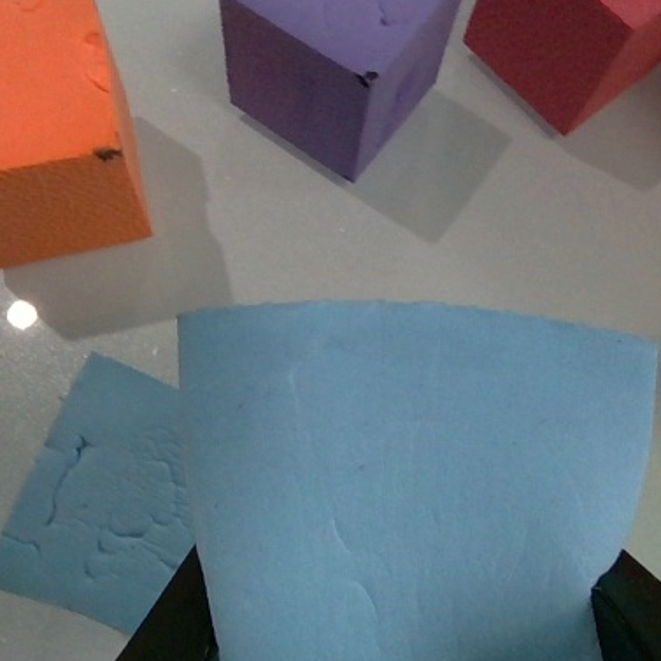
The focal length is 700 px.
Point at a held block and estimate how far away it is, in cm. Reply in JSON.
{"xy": [414, 502], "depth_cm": 7.6}
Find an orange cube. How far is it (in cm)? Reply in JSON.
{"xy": [21, 120], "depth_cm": 19.8}
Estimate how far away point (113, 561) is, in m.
0.163
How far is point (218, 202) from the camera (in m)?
0.262
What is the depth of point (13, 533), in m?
0.164
